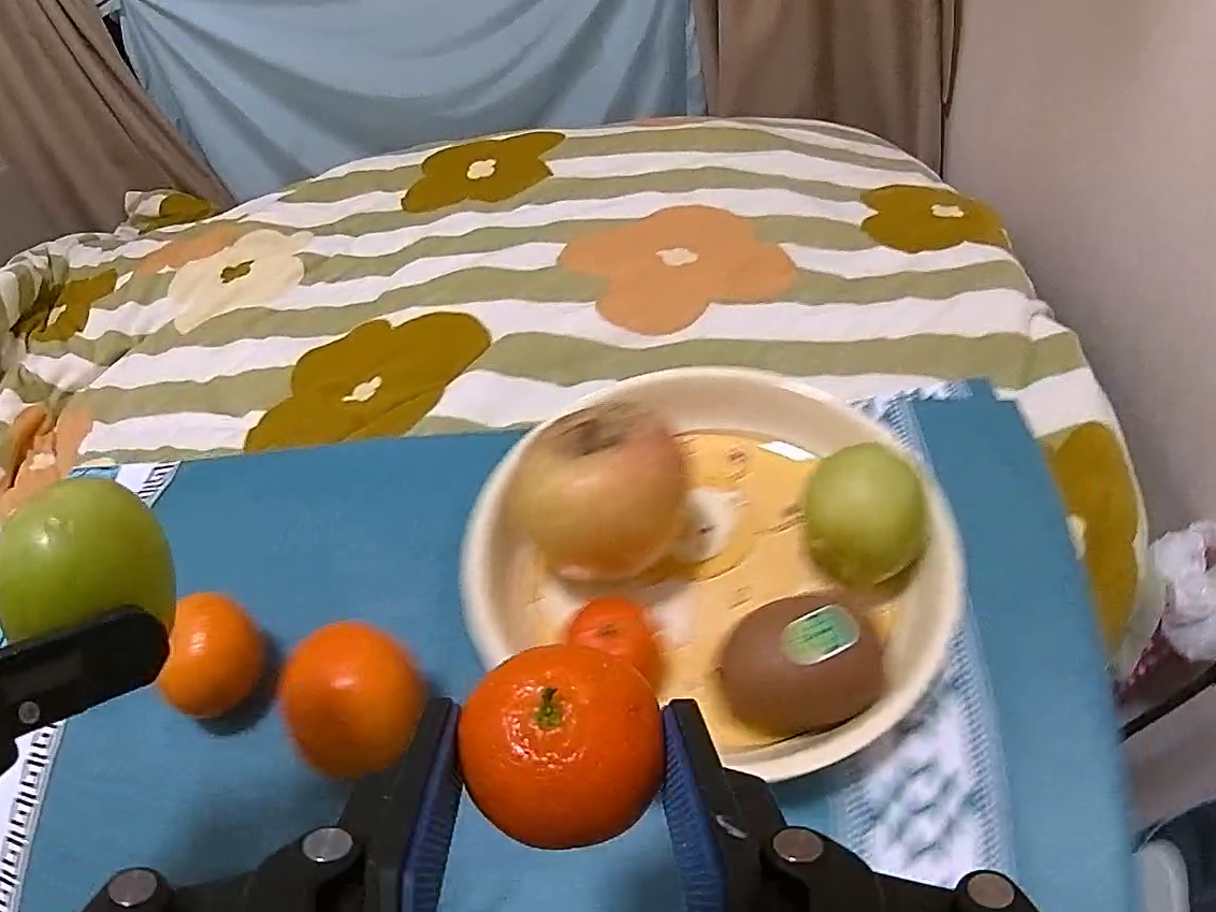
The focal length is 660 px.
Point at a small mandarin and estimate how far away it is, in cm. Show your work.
Location: (614, 633)
Endpoints: (578, 611), (664, 660)
Size in the image = √((664 − 578)² + (660 − 611)²) = 99 px
Actual size ≈ 3.6 cm
Depth = focal length × actual size / size in the image = 660 × 3.6 / 99 = 24.0 cm
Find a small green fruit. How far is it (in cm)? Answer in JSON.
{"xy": [863, 515], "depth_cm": 23.3}
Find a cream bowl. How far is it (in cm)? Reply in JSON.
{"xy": [486, 617], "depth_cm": 24.8}
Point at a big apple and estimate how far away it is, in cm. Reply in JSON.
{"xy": [602, 491], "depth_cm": 23.7}
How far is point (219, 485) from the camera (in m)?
0.381
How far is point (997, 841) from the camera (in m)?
0.191
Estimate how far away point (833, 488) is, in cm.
24.2
